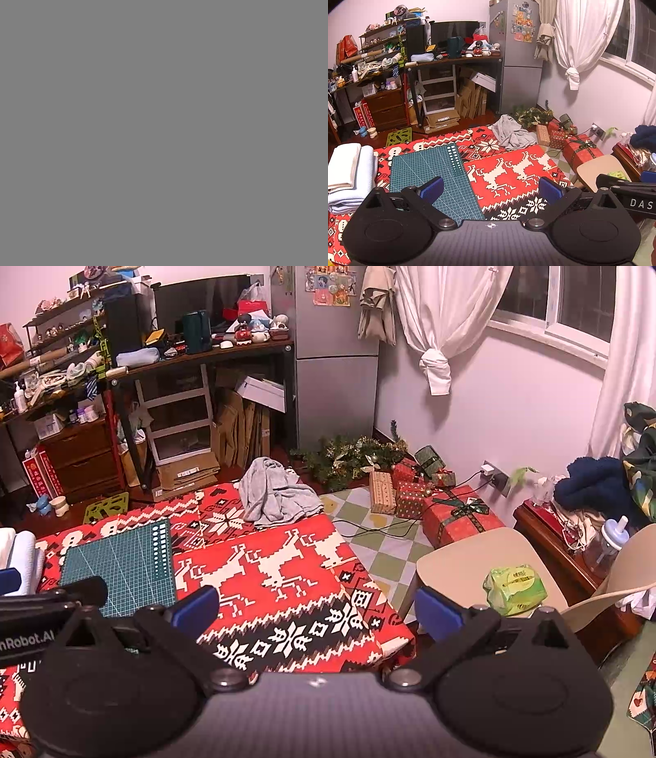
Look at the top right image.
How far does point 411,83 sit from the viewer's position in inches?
50.91

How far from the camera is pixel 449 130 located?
1.609 meters

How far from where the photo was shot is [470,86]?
1659 millimetres

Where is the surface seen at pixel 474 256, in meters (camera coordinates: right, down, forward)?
(-0.006, 0.040, 0.042)

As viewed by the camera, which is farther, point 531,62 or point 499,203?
point 531,62

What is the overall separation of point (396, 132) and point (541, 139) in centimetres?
157.1

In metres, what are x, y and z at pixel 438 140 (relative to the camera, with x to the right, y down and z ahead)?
(-0.249, -0.010, 0.680)

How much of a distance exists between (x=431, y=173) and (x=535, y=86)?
5.423ft

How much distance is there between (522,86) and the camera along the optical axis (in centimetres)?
169.8

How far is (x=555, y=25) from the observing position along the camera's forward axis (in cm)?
112.9

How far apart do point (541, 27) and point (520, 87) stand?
769 mm

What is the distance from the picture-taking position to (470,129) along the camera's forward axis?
75.1 centimetres

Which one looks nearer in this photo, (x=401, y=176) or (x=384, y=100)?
(x=401, y=176)

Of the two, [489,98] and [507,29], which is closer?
[507,29]

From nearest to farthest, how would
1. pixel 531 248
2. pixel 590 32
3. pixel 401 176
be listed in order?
pixel 531 248
pixel 401 176
pixel 590 32

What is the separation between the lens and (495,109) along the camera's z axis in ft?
6.107

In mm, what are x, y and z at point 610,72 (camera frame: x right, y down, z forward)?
(998, -588, 882)

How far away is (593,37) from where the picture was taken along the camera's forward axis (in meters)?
0.830

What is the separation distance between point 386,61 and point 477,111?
125.5 centimetres

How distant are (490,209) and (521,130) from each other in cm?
44.3

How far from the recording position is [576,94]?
133.3 centimetres

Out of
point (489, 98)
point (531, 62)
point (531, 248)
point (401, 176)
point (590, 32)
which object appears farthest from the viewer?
point (489, 98)

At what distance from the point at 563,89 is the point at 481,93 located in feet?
3.056
